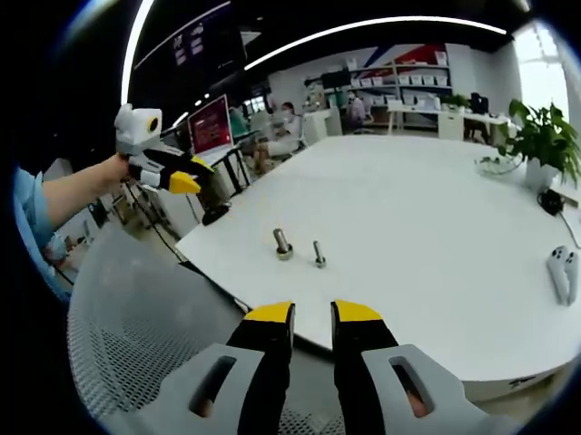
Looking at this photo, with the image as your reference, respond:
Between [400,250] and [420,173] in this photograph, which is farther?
[420,173]

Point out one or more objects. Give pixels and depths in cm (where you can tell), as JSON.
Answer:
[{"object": "thin threaded stud", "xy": [320, 254], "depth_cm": 35.4}, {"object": "red screen", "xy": [211, 124], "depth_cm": 76.4}, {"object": "grey mesh chair", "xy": [135, 335]}, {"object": "potted plant", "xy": [543, 136]}]

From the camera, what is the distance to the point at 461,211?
37.4 centimetres

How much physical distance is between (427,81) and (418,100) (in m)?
0.627

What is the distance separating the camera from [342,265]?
0.354 meters

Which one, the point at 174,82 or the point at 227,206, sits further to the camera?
the point at 174,82

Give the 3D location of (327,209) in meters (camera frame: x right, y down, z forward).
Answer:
(0.065, -0.024, 0.523)

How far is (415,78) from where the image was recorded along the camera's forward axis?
3.281 meters

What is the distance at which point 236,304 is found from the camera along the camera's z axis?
13.54 inches

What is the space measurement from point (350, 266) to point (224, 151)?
2.311ft

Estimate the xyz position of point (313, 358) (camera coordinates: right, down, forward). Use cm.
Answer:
(1.5, 20.2, 22.3)

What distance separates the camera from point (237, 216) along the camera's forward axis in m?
0.618

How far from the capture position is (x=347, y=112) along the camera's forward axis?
12.290 feet

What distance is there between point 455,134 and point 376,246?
2872 millimetres

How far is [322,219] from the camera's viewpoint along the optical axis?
19.32 inches

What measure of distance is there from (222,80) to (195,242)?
5.407m

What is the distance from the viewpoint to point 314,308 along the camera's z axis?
29.1cm

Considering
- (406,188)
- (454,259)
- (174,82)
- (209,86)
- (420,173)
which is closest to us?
(454,259)
